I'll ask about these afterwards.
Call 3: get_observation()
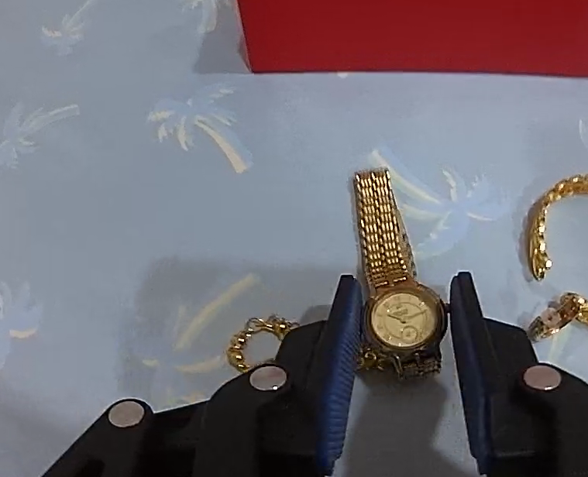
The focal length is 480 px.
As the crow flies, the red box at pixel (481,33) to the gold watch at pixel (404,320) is 12.1 centimeters.
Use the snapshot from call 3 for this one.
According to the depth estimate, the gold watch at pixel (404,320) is 12.2 centimeters from the camera.
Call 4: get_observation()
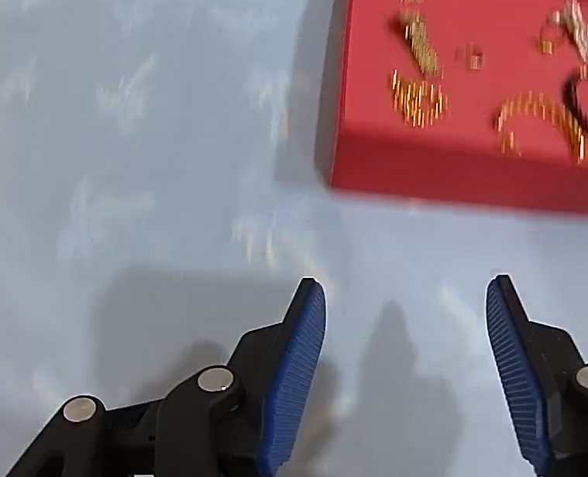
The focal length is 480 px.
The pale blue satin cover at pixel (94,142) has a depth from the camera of 23.4 centimeters.
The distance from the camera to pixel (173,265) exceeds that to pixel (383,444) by 3.6 centimeters.
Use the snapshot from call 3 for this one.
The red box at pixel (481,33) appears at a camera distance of 16.6 centimeters.
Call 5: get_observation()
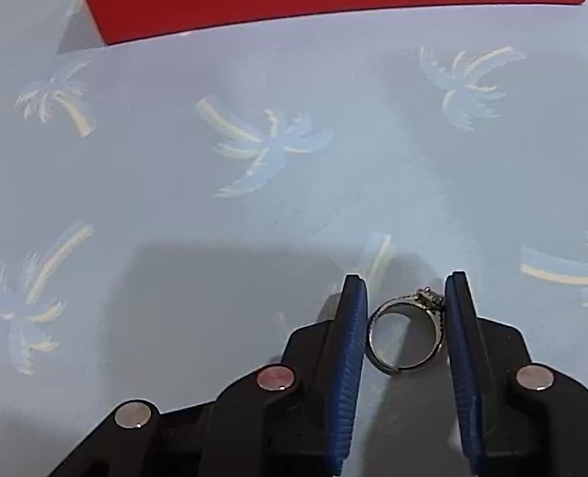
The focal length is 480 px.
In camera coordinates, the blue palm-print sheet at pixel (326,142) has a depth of 15.9 centimeters.
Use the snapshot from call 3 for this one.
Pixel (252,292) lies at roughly 14.8 centimeters from the camera.
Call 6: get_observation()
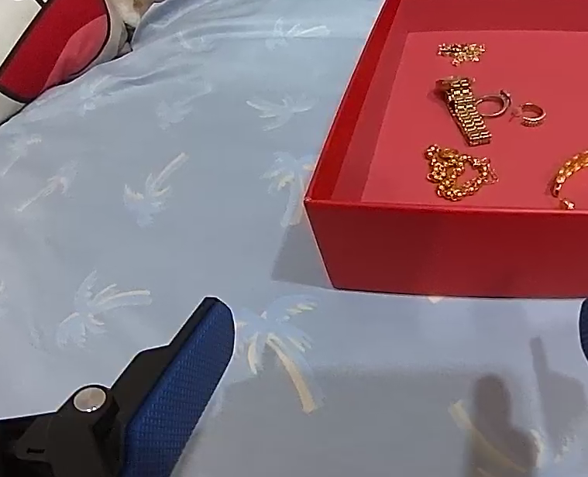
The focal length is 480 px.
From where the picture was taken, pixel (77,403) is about 7.6 centimeters away.
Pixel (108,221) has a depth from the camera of 25.3 centimeters.
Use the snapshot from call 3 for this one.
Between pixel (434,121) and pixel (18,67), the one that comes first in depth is pixel (434,121).
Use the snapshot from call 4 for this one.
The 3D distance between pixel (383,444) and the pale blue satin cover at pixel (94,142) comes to 19.8 centimeters.
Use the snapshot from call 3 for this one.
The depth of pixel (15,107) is 20.5 centimeters.
